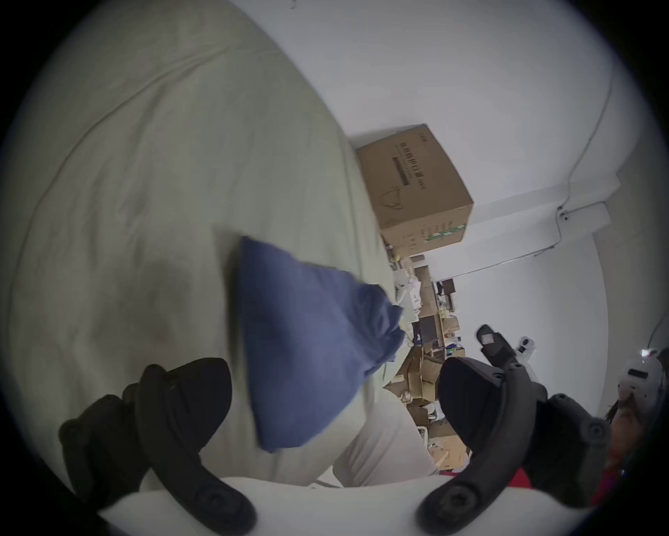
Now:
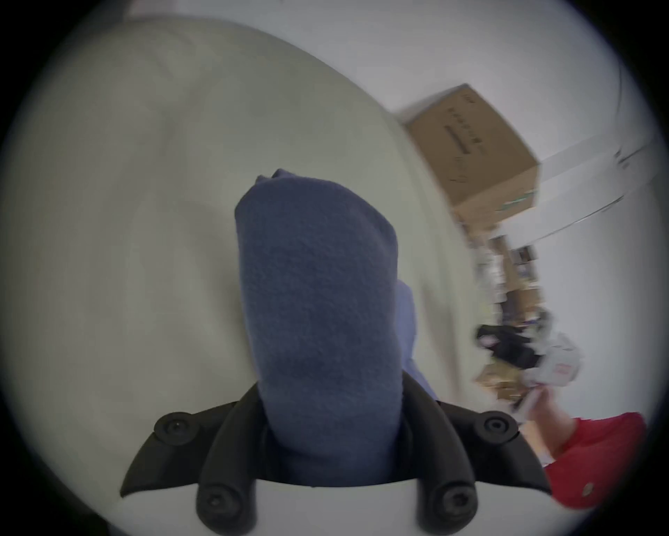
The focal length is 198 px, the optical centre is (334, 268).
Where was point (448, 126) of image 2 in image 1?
[395, 158]
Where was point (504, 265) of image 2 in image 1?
[421, 291]
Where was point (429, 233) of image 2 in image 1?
[352, 241]
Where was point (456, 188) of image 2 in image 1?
[389, 213]
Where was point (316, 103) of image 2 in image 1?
[280, 107]
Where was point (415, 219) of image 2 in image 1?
[340, 225]
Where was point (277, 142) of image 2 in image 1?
[238, 127]
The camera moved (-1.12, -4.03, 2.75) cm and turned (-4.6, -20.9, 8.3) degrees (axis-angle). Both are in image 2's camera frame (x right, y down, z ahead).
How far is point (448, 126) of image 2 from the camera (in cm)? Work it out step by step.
In image 1: (395, 158)
Lens distortion: too large to triangulate
Depth by eye: about 71.4 cm
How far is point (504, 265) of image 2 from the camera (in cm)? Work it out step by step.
In image 1: (421, 291)
Lens distortion: too large to triangulate
Depth by eye: about 134.4 cm
